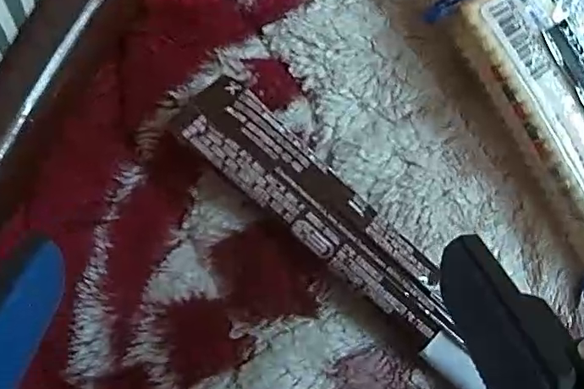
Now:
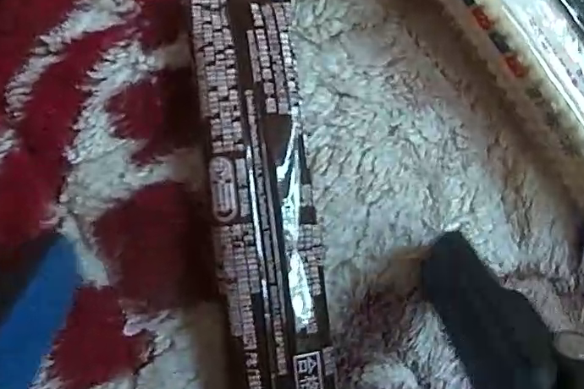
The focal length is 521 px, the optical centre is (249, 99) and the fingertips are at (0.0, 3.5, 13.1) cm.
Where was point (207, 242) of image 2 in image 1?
[303, 269]
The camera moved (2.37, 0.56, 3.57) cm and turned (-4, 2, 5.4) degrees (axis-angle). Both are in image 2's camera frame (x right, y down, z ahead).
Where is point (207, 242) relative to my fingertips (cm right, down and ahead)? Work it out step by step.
Match in image 1: (303, 269)
Lens distortion: small
With the camera's turn undone = (303, 269) rotated by (4, -2, -5.4) degrees = (298, 224)
Parallax in x = 298 - 207 = 91 px
Pixels from centre = 298 - 249 = 49 px
Depth = (focal length * move right - pixels from centre * move ahead) / parallax = (521 * 2.37 - 49 * 3.57) / 91 = (1234.77 - 174.93) / 91 = 1059.84 / 91 = 11.6 cm
Right of the camera = (x - centre x) * depth / focal length = (207 - 249) * 11.6 / 521 = -0.9 cm
Down from the camera = (y - centre y) * depth / focal length = (242 - 99) * 11.6 / 521 = 3.2 cm
From the fingertips = (right, down, depth) - fingertips = (-0.9, 3.2, 11.6) - (0.0, 3.5, 13.1) = (-0.9, -0.3, -1.5) cm
Between the fingers? yes
